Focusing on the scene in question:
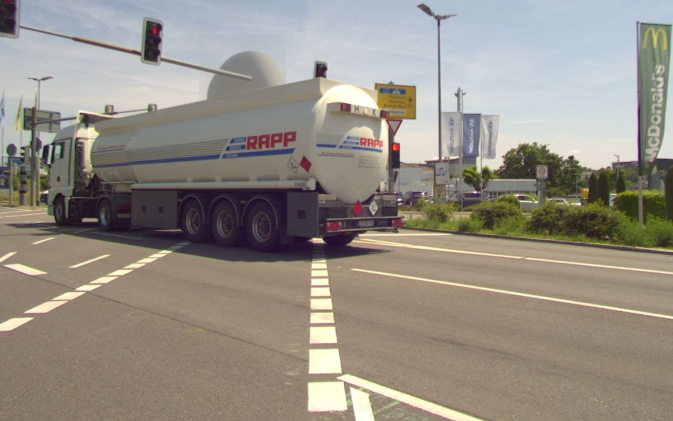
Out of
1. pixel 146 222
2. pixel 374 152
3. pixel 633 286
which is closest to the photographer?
pixel 633 286

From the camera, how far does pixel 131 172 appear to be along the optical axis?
15656 millimetres

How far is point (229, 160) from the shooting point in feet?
38.8

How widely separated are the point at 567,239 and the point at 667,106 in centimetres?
1340

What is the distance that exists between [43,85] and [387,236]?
35492 mm

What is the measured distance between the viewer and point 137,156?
15214 millimetres

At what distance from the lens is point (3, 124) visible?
59.1 metres

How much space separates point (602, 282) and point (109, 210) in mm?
13383

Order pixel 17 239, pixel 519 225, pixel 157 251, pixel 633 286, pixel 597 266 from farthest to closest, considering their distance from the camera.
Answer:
pixel 519 225
pixel 17 239
pixel 157 251
pixel 597 266
pixel 633 286

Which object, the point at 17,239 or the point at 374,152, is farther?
the point at 17,239

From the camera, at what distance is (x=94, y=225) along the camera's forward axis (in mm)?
18458

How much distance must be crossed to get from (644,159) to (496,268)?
18.1 metres

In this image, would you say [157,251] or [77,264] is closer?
[77,264]

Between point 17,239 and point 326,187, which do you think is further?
point 17,239

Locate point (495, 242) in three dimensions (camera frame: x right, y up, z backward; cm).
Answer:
(486, -94, -1655)

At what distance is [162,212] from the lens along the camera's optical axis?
1373 centimetres

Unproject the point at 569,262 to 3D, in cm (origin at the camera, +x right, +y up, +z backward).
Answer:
(506, -109, -1183)

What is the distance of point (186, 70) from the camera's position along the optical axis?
1754cm

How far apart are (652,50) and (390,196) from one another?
20204 mm

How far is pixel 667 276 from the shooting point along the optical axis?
973 centimetres

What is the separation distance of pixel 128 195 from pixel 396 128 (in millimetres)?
10042

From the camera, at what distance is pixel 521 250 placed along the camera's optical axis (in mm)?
14855

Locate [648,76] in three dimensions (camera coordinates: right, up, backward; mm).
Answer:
(14194, 5934, -24162)
